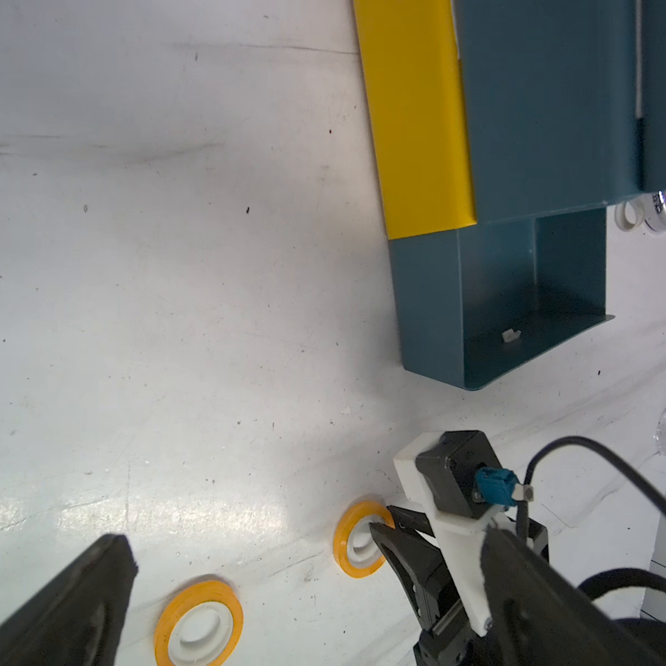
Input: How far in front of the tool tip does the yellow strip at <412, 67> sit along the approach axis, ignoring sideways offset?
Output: 0.196 meters.
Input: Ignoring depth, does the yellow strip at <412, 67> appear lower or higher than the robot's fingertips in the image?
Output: Higher.
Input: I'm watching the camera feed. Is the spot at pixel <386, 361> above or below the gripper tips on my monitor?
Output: Above.
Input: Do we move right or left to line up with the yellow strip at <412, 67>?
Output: Right.
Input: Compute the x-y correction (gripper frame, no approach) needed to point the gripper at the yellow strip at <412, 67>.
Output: 0.070 meters to the right and 0.119 meters up.
